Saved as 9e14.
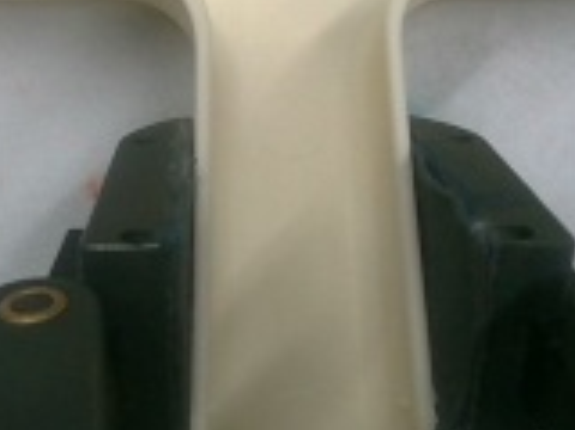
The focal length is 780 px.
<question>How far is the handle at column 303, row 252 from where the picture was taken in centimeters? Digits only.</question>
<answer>9.9</answer>
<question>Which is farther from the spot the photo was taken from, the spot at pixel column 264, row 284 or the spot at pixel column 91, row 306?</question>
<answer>spot at pixel column 264, row 284</answer>
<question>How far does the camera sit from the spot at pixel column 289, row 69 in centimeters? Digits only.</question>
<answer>10.4</answer>
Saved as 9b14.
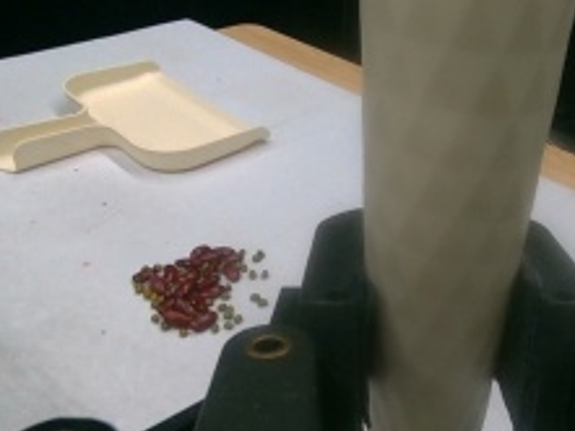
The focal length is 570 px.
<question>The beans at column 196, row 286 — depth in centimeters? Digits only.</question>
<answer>34.1</answer>
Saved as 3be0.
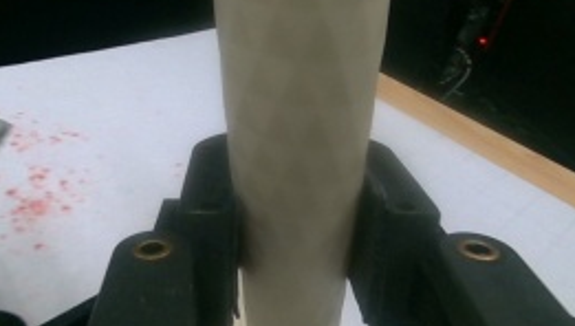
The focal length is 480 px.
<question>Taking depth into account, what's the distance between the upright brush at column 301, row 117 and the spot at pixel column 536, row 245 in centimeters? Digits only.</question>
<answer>31.9</answer>
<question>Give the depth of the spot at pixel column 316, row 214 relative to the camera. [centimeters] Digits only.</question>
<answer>8.3</answer>
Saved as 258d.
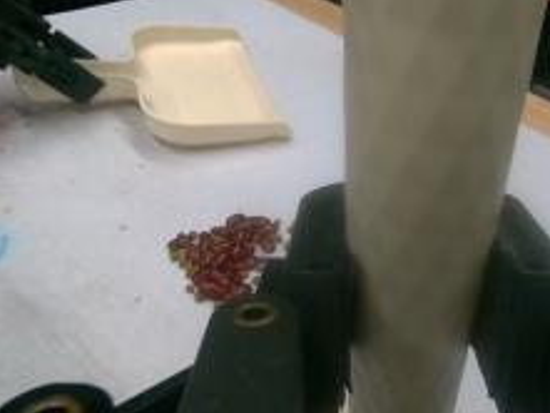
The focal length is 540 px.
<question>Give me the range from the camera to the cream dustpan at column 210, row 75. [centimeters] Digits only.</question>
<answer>48.3</answer>
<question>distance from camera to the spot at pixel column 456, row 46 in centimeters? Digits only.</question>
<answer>6.0</answer>
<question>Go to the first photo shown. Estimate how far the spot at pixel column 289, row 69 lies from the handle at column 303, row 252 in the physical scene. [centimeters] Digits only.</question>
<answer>2.5</answer>
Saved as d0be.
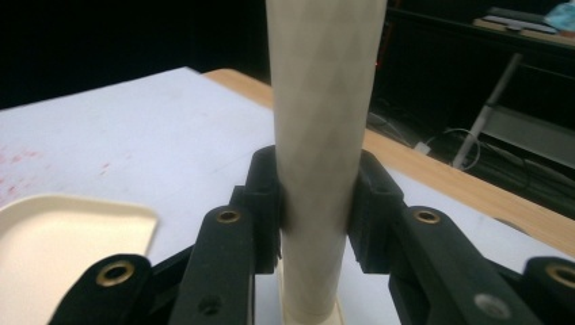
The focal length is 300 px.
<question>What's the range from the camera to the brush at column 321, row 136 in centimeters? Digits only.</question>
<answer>7.1</answer>
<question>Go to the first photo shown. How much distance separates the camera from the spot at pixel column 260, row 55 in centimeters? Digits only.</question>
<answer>10.5</answer>
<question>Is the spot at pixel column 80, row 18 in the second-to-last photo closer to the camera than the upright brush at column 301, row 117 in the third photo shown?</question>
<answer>no</answer>
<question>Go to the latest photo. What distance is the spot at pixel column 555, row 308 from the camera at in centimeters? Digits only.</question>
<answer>5.3</answer>
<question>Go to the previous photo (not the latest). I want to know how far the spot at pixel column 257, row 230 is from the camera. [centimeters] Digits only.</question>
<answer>33.7</answer>
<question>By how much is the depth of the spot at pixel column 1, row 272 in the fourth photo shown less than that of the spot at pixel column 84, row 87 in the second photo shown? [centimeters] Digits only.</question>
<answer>23.1</answer>
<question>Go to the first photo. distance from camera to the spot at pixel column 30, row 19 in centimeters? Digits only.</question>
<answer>11.6</answer>
